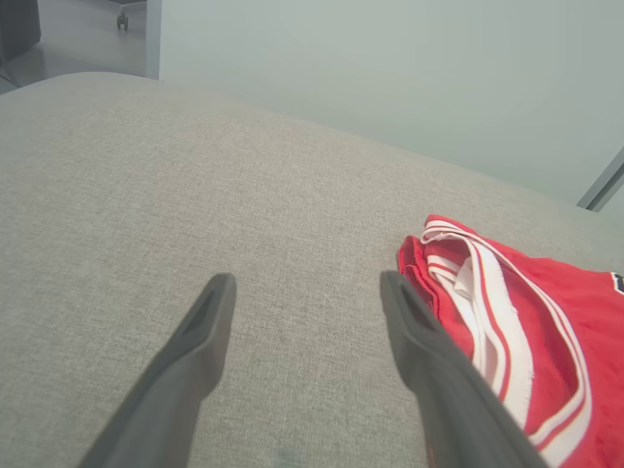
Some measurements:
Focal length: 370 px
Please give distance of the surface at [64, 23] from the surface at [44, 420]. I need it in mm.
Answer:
Straight line: 2298 mm.
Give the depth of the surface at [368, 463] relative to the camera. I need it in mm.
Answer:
Roughly 161 mm.
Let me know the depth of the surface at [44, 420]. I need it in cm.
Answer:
Maybe 14.1 cm.
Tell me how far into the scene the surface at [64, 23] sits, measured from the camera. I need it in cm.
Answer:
Looks like 178.0 cm.
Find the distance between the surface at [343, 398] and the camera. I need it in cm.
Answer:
That's 17.8 cm.
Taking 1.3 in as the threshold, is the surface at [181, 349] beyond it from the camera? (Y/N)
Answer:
Y
